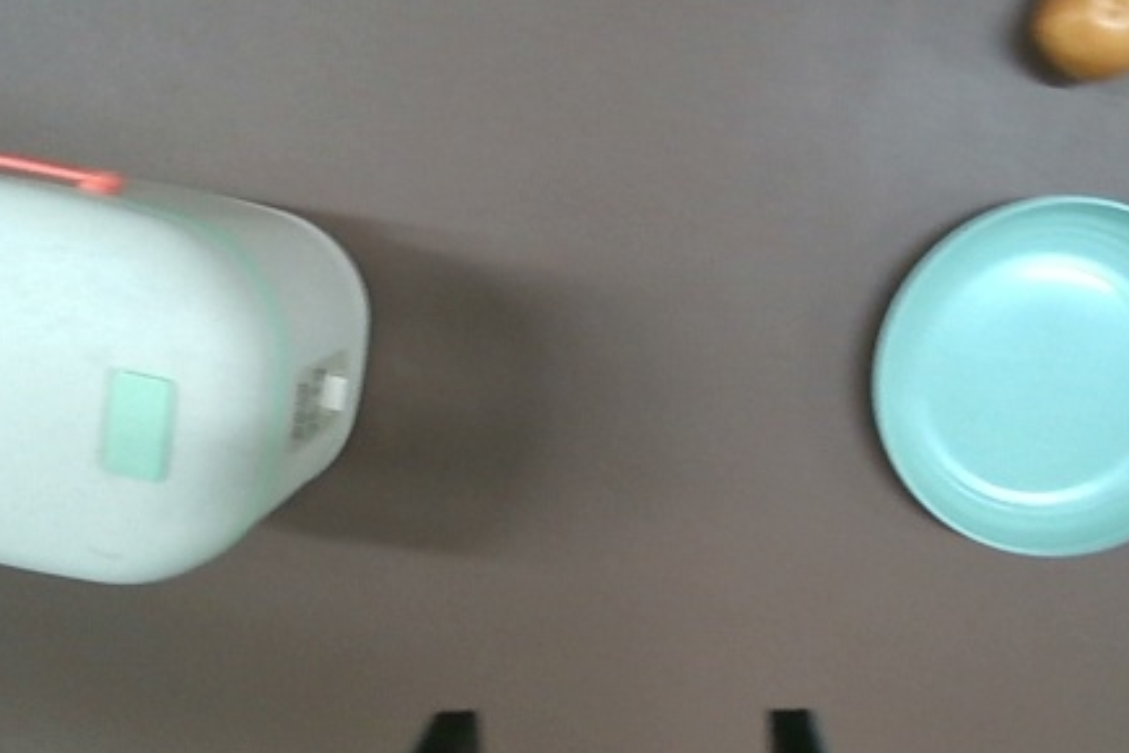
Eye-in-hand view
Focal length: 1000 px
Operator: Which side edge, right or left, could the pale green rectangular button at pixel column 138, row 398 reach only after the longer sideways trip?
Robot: right
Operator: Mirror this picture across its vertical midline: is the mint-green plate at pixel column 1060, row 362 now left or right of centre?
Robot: left
